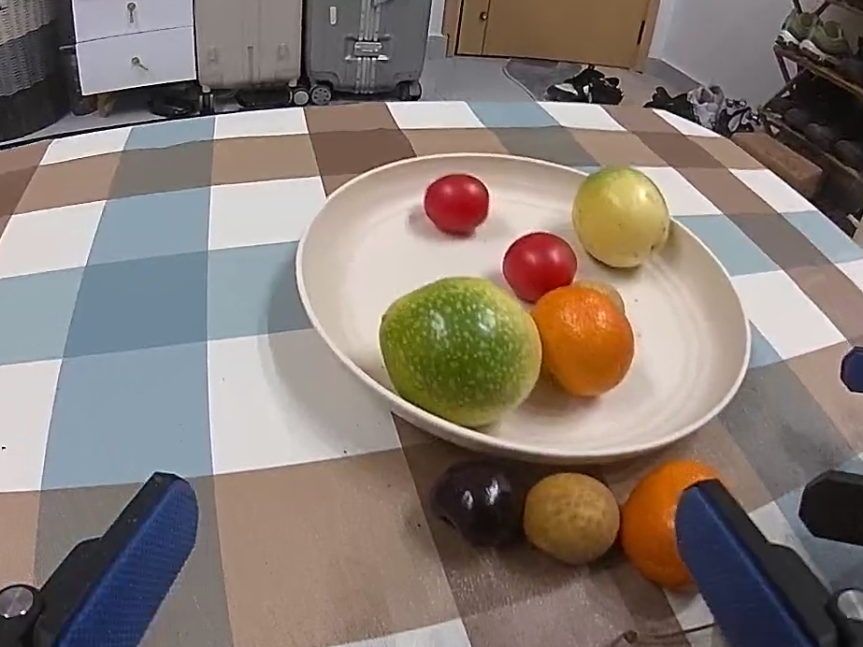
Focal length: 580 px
[request] If the dark plum rested centered on top of the green fruit at x=459, y=349, would it hide the green fruit at x=459, y=349 from a camera looking straight down?
(1) no
(2) yes
[reply] (1)
[request] Along a one-metre shelf, which could you line up fewer of, end to end: the green fruit at x=459, y=349 or the dark plum?
(1) the green fruit
(2) the dark plum
[reply] (1)
[request] Looking at the front of a transparency of this image, is the dark plum on the right or left of the yellow-green fruit at x=619, y=217?
(1) left
(2) right
[reply] (1)
[request] If someone looked at this image through the back of the sheet, on which side of the yellow-green fruit at x=619, y=217 would they see the dark plum, right or left?
(1) right
(2) left
[reply] (1)
